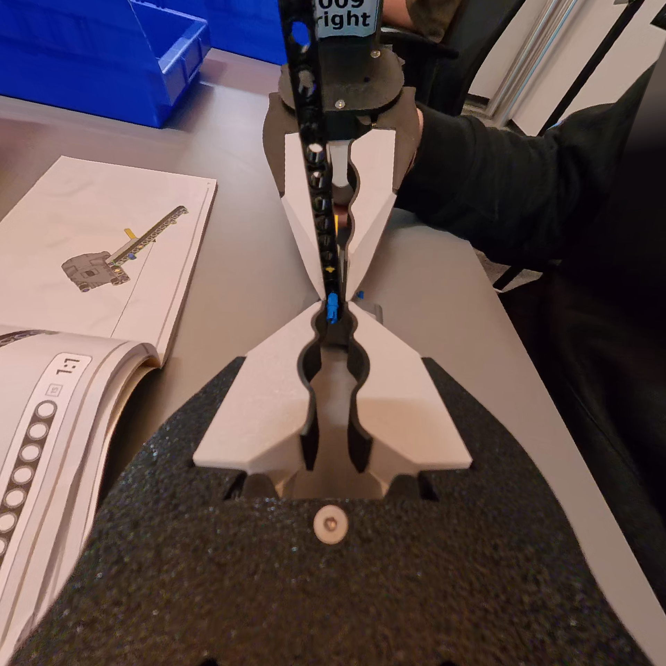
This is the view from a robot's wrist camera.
which of the spot at column 603, row 20 and the spot at column 22, row 550 does the camera see from farther away
Answer in a sentence.
The spot at column 603, row 20 sits farther back.
The spot at column 377, row 458 and the spot at column 591, row 337: how much farther off is the second one, in metres? No need to be exact. Tell me briefly.
About 0.17 metres.
what is distance of the spot at column 150, row 94 to the camera
(in metres) No need to be exact. Tell me briefly.
About 0.27 metres from the camera.
The spot at column 504, row 525 closer than the spot at column 337, row 93? Write 1 for yes and 0 for no.
1
Please give distance of the spot at column 591, row 337 from the spot at column 150, row 94. (in metres) No need to be exact. Answer in a sentence.
That's roughly 0.47 metres.
